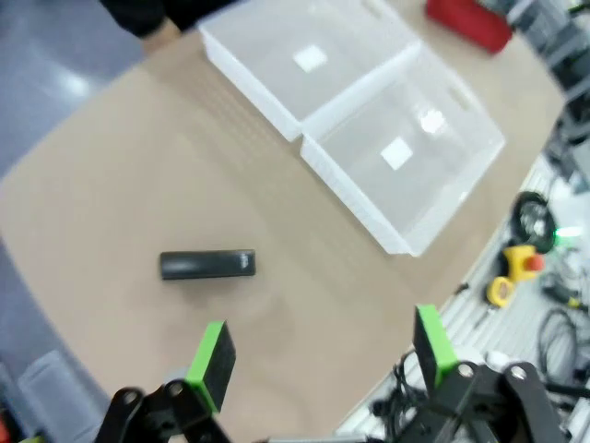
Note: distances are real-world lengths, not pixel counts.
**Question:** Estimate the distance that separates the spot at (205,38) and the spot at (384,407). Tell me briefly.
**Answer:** Roughly 66.8 centimeters.

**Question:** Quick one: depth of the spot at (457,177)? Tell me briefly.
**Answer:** About 50.6 centimeters from the camera.

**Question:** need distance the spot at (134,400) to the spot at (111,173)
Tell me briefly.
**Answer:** Close to 40.0 centimeters.

